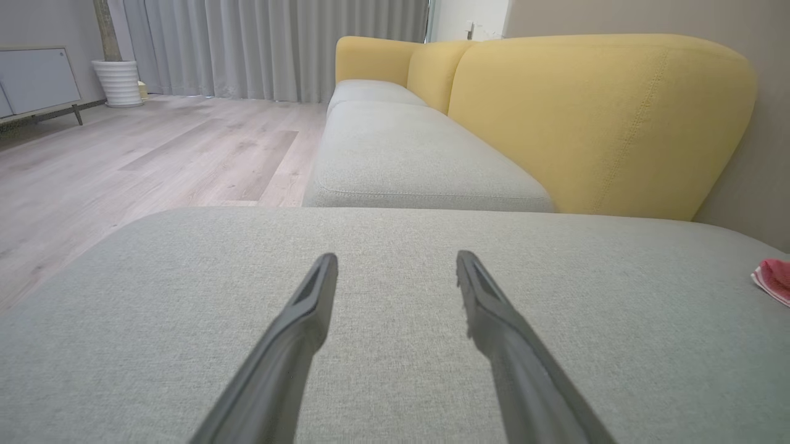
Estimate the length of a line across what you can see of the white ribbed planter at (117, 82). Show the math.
Real size: about 27.9 cm
Edges: (102, 85), (137, 79)
Size in the image = sqrt((137 - 102)^2 + (85 - 79)^2) = 36 px
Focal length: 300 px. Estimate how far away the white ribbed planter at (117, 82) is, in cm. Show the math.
Depth = focal length * real size / size in the image = 300 * 27.9 / 36 = 232.5 cm
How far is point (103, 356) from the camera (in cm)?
20.8
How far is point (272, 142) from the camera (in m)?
1.97
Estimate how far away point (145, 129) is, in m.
1.99
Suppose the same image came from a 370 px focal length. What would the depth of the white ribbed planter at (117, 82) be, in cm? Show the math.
Depth = focal length * real size / size in the image = 370 * 27.9 / 36 = 286.8 cm
